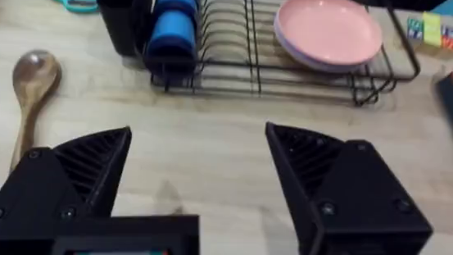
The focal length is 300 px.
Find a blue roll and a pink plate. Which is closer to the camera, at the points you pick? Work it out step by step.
Blue roll: pixel (173, 6), depth: about 47.0 cm
Pink plate: pixel (328, 29), depth: about 54.8 cm
Depths: 47.0 < 54.8
Answer: blue roll
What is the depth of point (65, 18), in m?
0.57
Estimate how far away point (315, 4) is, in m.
0.57
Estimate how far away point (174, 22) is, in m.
0.45
